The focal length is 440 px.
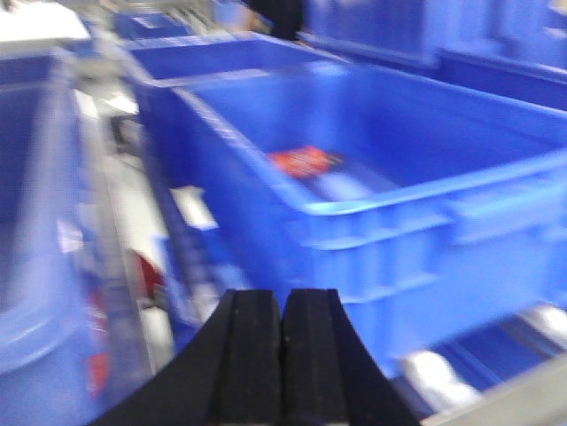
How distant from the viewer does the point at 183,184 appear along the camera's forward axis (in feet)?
2.196

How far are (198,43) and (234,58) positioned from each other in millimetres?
88

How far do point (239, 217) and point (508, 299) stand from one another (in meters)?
0.259

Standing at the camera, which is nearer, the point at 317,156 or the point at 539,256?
the point at 539,256

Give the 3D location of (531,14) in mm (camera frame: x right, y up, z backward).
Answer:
(478, 334, -818)

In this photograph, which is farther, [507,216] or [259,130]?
[259,130]

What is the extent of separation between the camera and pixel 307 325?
9.7 centimetres

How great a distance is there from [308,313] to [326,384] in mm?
23

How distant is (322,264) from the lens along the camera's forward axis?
0.307 meters

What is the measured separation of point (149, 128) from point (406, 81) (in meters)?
0.403

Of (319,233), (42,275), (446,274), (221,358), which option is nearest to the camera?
(221,358)

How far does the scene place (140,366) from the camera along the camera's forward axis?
13.64 inches

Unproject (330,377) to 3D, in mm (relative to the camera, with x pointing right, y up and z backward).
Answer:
(10, -33, -80)

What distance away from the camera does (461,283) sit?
355mm

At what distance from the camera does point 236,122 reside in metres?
0.636

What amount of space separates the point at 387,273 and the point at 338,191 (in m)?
0.338

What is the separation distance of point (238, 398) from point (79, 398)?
0.218m

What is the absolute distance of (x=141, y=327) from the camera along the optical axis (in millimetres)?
385

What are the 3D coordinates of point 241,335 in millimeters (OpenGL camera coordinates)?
(-7, -30, -95)

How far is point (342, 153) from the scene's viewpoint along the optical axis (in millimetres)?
743

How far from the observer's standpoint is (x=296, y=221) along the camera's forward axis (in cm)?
31.8

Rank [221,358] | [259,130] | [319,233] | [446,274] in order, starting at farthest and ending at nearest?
1. [259,130]
2. [446,274]
3. [319,233]
4. [221,358]
